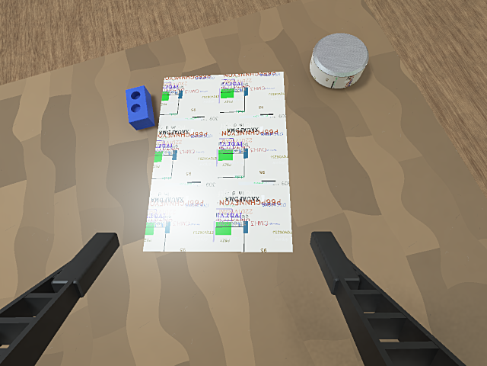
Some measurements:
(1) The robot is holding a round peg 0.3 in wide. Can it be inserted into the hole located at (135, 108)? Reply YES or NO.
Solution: YES
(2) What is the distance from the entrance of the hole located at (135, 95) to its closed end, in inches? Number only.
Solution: 0.4
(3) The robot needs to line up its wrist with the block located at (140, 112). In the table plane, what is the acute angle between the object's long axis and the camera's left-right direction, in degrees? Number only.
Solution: 77
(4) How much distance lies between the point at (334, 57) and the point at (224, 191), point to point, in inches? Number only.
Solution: 10.5
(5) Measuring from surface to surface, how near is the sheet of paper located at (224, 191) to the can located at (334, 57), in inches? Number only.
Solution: 1.7
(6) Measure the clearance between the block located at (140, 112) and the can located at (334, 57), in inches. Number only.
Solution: 10.8
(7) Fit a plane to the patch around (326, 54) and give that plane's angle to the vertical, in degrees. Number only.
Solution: 90
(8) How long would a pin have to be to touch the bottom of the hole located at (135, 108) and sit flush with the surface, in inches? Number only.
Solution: 0.3
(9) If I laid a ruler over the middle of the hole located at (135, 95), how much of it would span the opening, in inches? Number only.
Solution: 0.6
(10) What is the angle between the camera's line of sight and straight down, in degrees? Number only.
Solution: 17
